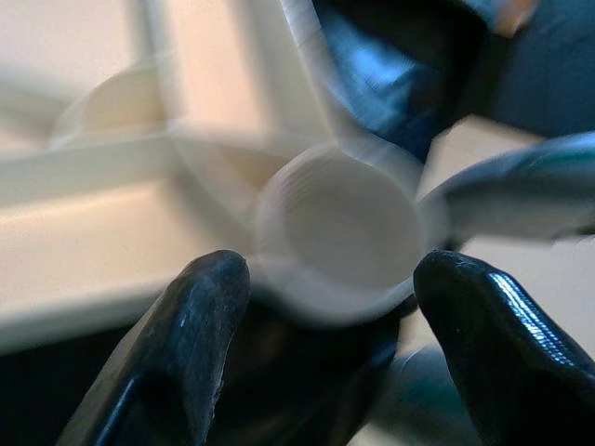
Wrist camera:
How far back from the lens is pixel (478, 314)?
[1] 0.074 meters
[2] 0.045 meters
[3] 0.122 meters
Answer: [1] 0.074 meters
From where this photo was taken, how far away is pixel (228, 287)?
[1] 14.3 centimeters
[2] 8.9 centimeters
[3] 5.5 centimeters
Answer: [2] 8.9 centimeters
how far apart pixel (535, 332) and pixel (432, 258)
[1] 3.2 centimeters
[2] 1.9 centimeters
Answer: [1] 3.2 centimeters
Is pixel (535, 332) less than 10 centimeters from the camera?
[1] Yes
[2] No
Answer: [1] Yes
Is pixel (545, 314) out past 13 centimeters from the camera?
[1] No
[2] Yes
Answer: [1] No
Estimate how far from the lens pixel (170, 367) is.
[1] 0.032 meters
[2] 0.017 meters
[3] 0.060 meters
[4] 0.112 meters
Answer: [3] 0.060 meters
